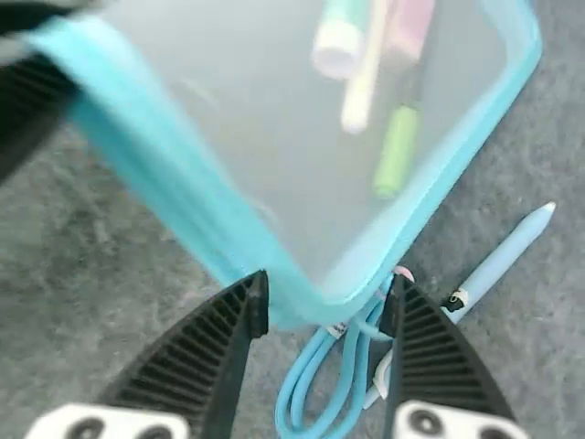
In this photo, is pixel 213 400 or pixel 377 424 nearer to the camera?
pixel 213 400

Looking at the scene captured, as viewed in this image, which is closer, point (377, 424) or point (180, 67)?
point (180, 67)

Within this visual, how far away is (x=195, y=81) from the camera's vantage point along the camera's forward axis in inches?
6.91

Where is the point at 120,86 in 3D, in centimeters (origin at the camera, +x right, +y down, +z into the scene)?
(-5.6, -4.1, 12.8)

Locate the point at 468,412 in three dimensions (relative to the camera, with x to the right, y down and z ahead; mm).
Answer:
(32, 36, 78)

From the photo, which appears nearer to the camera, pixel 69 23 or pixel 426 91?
pixel 69 23

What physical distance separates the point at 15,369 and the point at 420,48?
0.816 feet

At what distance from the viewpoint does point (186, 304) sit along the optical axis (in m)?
0.196

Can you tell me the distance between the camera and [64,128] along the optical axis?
0.191m

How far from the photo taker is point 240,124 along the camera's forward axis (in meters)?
0.184

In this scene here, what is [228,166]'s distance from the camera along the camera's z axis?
18.3cm

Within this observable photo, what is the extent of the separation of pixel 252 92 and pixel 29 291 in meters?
0.135

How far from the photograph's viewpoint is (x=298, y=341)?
0.203m

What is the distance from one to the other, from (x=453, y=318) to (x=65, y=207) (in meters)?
0.195

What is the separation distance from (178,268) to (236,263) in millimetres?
53

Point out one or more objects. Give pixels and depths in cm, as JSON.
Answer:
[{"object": "stationery", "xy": [398, 151], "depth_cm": 20.9}]

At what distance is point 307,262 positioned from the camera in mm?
192

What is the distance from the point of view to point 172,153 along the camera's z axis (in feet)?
0.439
